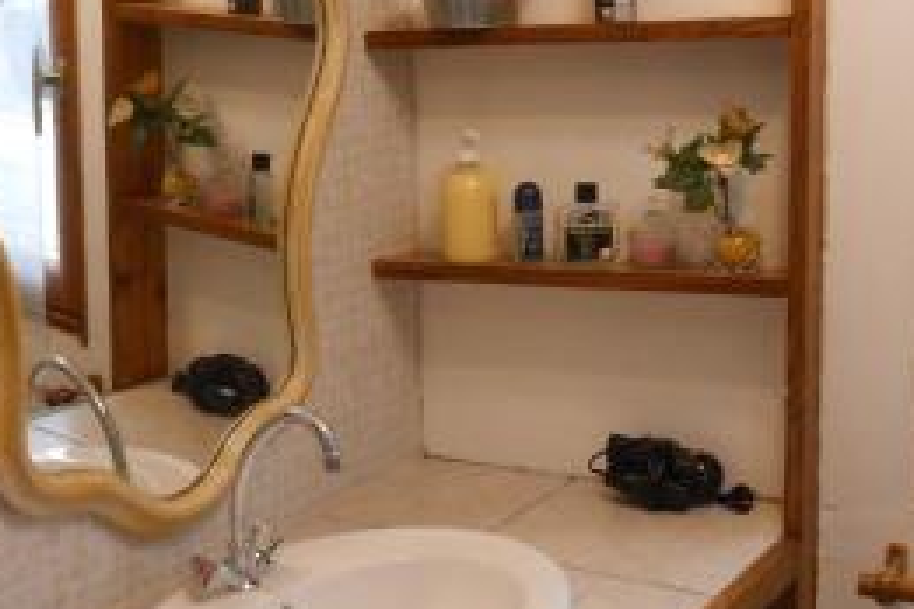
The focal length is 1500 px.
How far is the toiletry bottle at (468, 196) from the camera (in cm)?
197.1
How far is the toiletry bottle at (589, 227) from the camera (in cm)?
191.2
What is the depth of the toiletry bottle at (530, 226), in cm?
194.4
